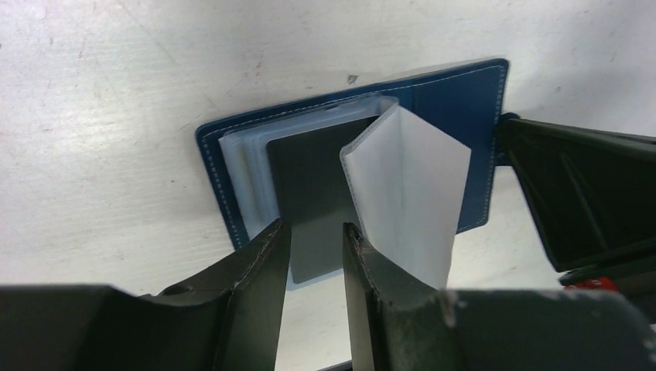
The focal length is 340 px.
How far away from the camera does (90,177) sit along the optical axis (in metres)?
0.138

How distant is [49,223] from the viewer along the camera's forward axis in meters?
0.142

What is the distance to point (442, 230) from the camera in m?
0.160

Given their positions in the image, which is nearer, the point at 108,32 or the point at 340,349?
the point at 108,32

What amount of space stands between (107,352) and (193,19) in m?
0.122

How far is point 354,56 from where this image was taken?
0.485 ft

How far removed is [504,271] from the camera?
27.7cm

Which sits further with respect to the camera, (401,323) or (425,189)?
(425,189)

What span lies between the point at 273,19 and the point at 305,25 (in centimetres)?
1.3

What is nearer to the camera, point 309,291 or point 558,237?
point 558,237

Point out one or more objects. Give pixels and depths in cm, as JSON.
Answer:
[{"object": "dark credit card", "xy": [309, 185], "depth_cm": 16.7}]

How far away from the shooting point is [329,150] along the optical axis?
0.160 metres

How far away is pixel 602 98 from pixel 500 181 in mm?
81

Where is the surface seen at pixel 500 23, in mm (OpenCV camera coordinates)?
(85, -81, 162)

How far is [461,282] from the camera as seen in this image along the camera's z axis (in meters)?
0.265

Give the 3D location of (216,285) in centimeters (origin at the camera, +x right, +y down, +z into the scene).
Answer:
(-2.5, 2.2, 7.7)

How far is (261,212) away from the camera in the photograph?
0.167 metres

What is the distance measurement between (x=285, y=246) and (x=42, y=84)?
0.347 ft
